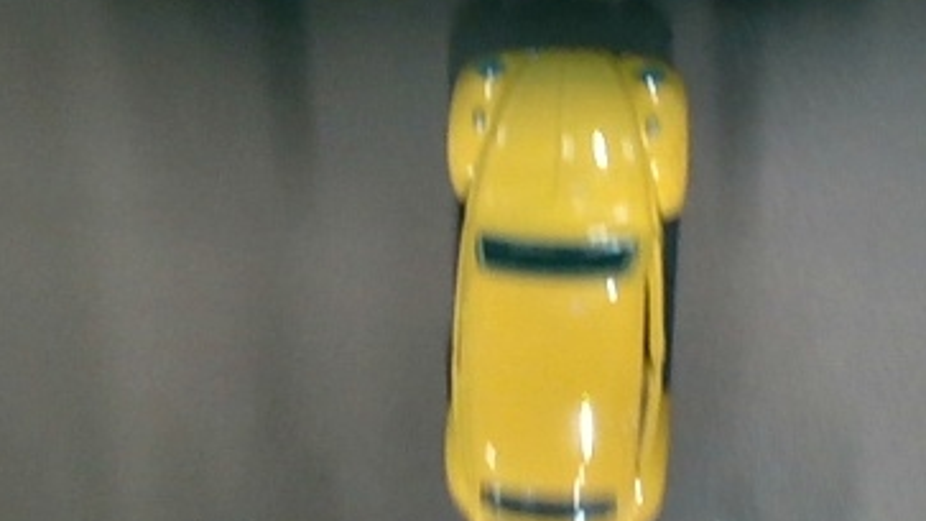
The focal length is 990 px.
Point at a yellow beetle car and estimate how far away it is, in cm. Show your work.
Location: (565, 136)
Endpoints: (456, 304), (670, 306)
Span in the image = sqrt((670 - 456)^2 + (306 - 304)^2) = 214 px
Actual span: about 4.1 cm
Distance = focal length * actual span / span in the image = 990 * 4.1 / 214 = 19.0 cm
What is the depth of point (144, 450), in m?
0.228
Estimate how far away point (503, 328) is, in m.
0.186
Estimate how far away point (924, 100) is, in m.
0.211
